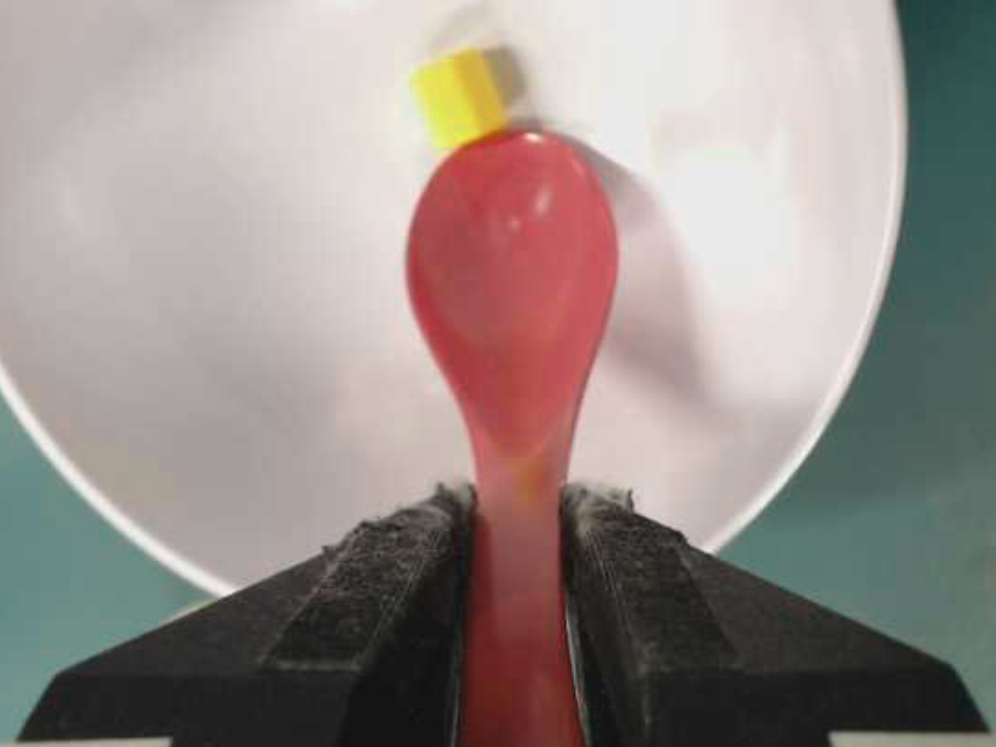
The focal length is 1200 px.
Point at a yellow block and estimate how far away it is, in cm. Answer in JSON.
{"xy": [454, 87], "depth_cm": 20.4}
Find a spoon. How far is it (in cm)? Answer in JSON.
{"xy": [511, 248], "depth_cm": 18.7}
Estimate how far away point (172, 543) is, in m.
0.202
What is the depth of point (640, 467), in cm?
20.1
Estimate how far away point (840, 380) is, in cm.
17.0
